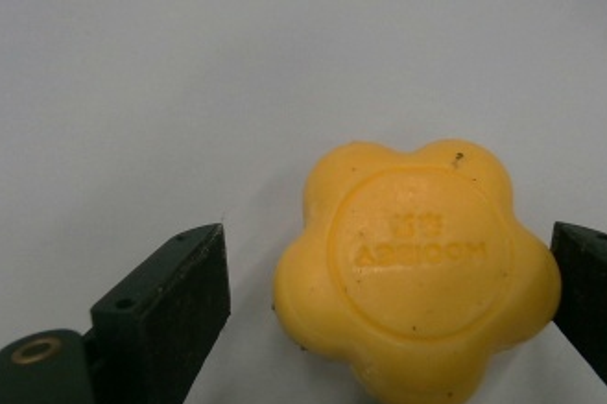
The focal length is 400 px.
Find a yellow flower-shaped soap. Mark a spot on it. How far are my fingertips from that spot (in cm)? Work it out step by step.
Where the fingertips would meet: pixel (379, 248), depth ~ 11.4 cm
Yellow flower-shaped soap: pixel (417, 279), depth ~ 8.2 cm
Ahead = object depth - fingertip depth = 8.2 - 11.4 = -3.2 cm
Right of the fingertips ~ 0.5 cm
Down from the fingertips ~ 0.4 cm
Distance = sqrt(ahead**2 + right**2 + down**2) = sqrt((-3.2)**2 + 0.5**2 + 0.4**2) = 3.3 cm
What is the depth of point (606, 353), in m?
0.08
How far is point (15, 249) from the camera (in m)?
0.12
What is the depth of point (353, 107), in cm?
13.7
